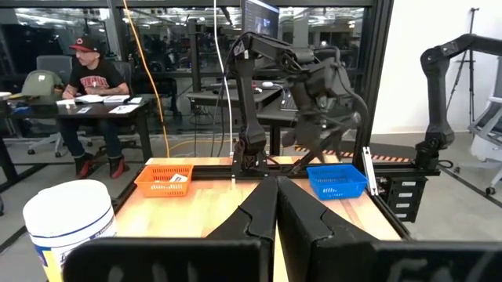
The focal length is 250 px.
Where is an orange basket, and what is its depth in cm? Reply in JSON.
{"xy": [152, 182], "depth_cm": 73.2}
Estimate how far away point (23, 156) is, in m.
2.981
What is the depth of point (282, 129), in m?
1.287
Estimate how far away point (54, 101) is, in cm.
213.9
